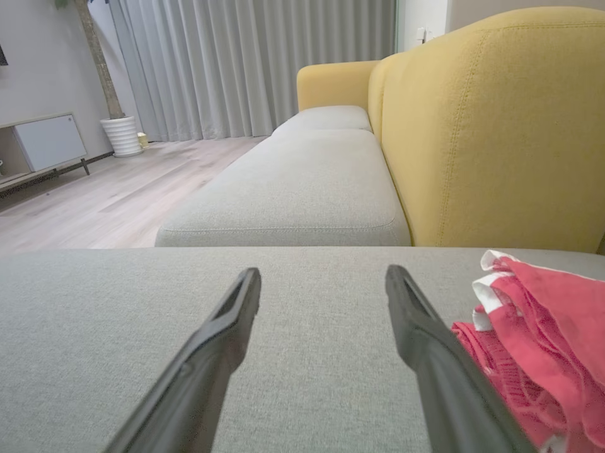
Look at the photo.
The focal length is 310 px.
In this picture, how far from the camera is the point at (69, 396) in centimeters? Just the number.
=> 25.4
i need the depth for the point at (297, 203)
[centimeters] Just the number.
=> 68.3
Distance of the point at (154, 150) from the lens in centimeters? Just the number.
=> 354.6
How far is the point at (297, 203) away from the point at (171, 163) in centimeters? Just the number.
=> 253.0
